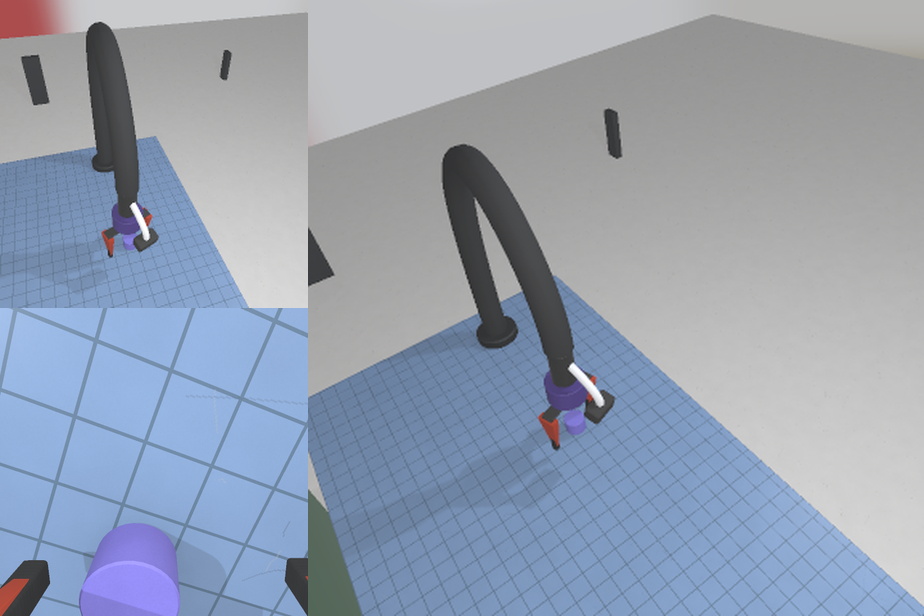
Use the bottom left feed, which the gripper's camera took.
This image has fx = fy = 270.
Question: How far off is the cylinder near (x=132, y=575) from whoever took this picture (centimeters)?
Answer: 9.4 cm, roughly.

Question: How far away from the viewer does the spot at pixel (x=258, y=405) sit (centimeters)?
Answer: Looks like 10.5 cm.

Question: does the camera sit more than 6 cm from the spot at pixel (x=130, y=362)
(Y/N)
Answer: Y

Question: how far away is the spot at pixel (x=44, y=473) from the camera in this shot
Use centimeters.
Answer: Looks like 11.5 cm.

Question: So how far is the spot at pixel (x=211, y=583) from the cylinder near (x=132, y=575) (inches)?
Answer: Straight line: 2.1 in.

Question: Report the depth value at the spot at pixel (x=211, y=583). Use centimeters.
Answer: It's roughly 12.8 cm from the lens.

